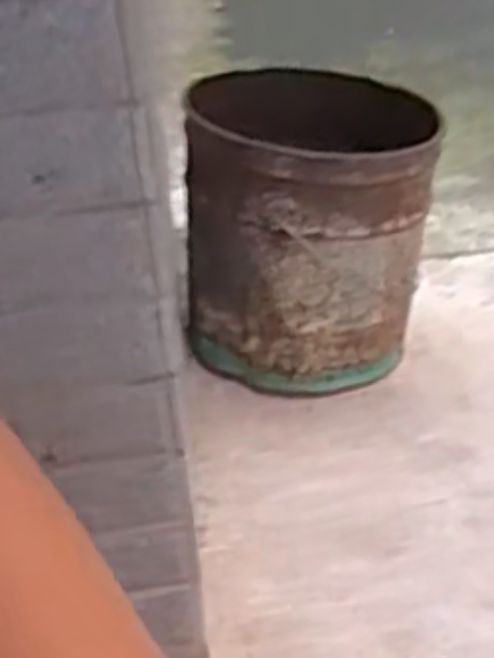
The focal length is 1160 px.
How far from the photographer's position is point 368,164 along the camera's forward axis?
1237mm

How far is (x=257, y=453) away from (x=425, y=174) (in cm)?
37.0

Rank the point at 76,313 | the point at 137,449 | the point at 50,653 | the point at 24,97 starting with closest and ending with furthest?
the point at 50,653 → the point at 24,97 → the point at 76,313 → the point at 137,449

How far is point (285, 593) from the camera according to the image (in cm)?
112.4

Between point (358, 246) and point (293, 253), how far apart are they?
0.241ft

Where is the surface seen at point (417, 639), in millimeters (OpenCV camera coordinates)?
(160, 291, 1073)

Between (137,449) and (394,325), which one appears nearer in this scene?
(137,449)

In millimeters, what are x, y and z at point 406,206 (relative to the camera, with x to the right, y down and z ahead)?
(178, -137, 1297)

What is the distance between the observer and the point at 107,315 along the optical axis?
74.6 cm

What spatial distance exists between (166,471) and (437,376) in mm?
675

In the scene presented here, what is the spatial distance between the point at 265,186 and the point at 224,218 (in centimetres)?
8.8

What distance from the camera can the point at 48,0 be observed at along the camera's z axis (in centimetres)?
63.2

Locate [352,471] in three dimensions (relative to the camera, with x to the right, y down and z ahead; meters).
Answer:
(0.116, 0.156, 1.270)

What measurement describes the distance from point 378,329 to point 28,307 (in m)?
0.696

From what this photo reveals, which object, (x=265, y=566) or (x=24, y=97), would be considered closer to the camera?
(x=24, y=97)

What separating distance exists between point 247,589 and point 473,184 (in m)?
1.097

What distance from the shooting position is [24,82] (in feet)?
2.159

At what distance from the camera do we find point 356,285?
131.6 centimetres

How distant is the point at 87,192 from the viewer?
70.0 cm

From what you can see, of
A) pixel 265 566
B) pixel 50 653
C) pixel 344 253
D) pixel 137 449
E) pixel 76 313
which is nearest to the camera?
pixel 50 653

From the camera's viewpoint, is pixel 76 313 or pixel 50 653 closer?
pixel 50 653

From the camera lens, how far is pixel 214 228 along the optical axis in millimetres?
1336

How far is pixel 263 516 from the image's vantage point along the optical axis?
1206 millimetres
